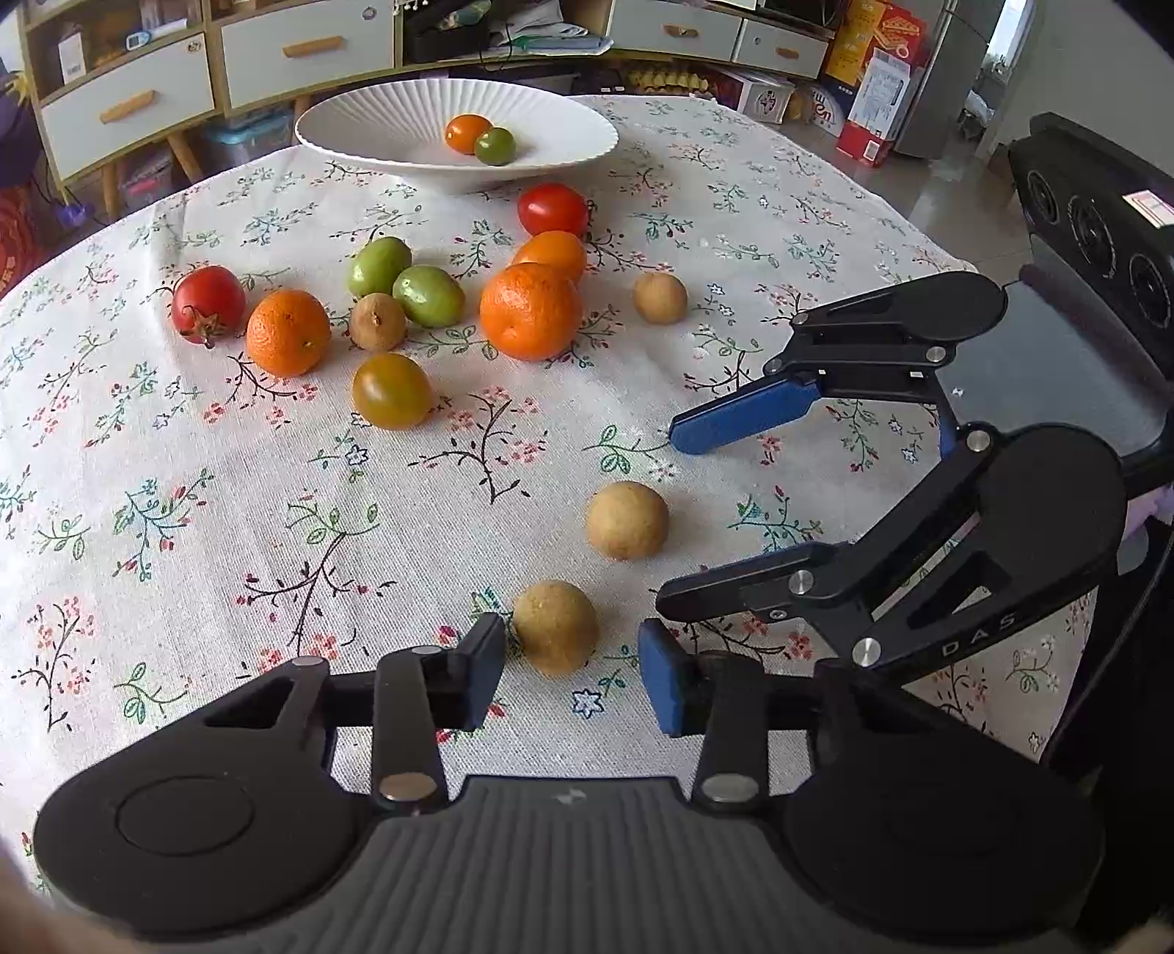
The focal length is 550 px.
Is the yellow-green tomato at (392, 391) farther from the left or right edge of the photo? Format: JSON
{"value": "right"}

Would the orange tomato at (467, 133) need a longer hook than the yellow-green tomato at (392, 391) to pull it in to the camera? Format: JSON
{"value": "yes"}

